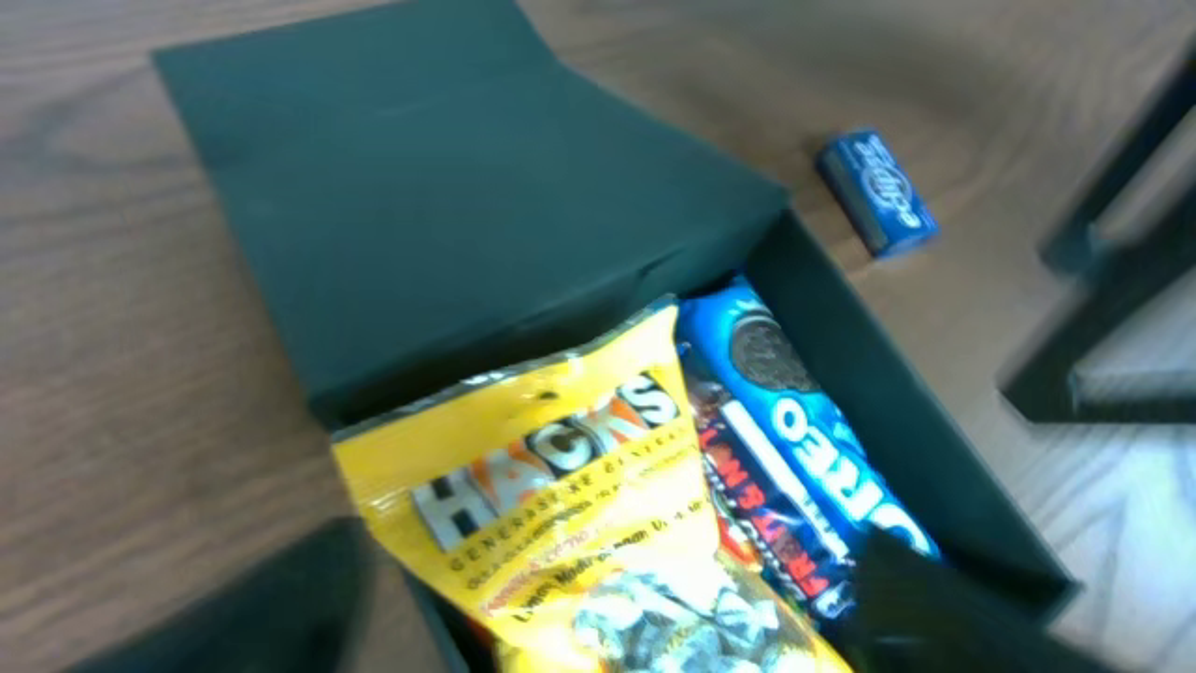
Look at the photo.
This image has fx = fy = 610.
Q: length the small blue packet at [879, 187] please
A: 8.0 cm.
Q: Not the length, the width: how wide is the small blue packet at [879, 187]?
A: 4.3 cm.
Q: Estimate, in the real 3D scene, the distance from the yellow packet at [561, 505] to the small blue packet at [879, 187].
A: 28.4 cm.
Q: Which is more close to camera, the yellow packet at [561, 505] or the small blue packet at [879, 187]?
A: The yellow packet.
